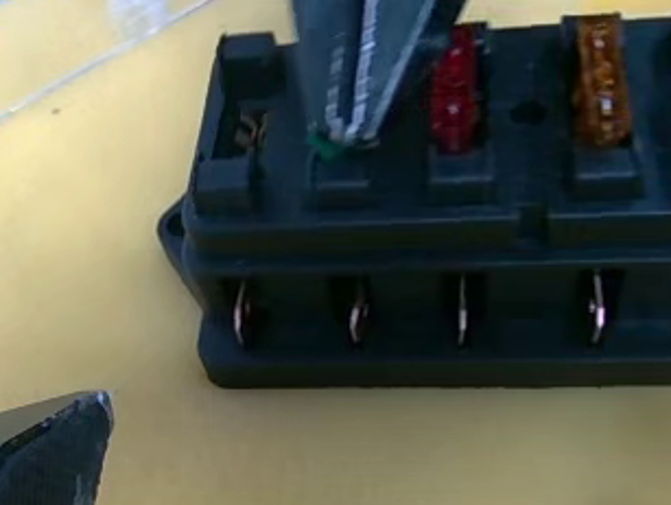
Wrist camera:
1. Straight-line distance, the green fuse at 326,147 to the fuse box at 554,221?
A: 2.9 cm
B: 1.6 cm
A
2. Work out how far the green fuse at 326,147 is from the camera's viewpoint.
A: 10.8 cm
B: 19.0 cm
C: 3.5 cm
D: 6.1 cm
A
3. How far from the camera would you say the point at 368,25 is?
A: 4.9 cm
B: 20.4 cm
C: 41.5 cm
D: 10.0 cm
D
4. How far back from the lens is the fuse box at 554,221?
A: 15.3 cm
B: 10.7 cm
B
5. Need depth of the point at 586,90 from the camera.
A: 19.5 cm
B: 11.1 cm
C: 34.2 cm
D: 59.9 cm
B
